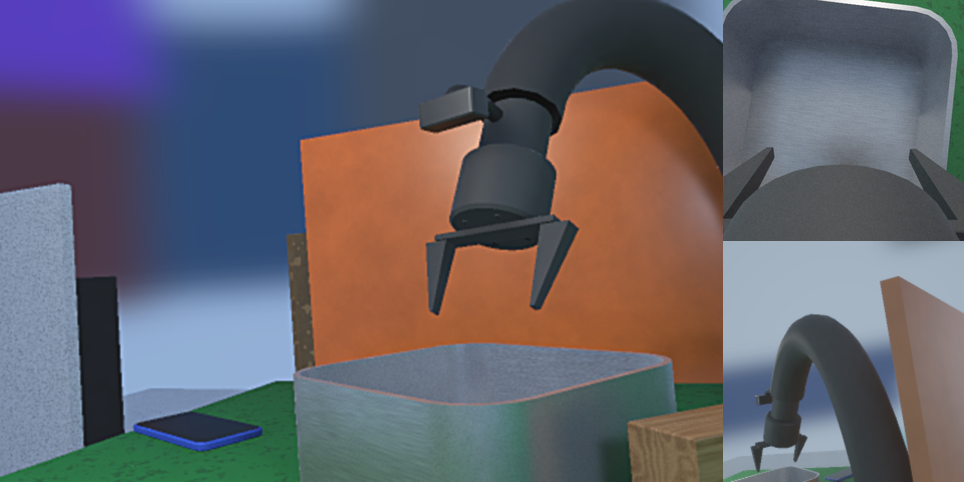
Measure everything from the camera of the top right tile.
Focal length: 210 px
Measured point to point, the bin @ (830, 83) and point (895, 57) are 0.093 meters apart.
Measured point to point, point (842, 108) and point (753, 90) are 0.119 meters apart.
Measured point to point, point (820, 129) and point (935, 84) are 0.145 meters apart.
Measured point to point, point (747, 52) and point (793, 68) are 0.056 meters apart.
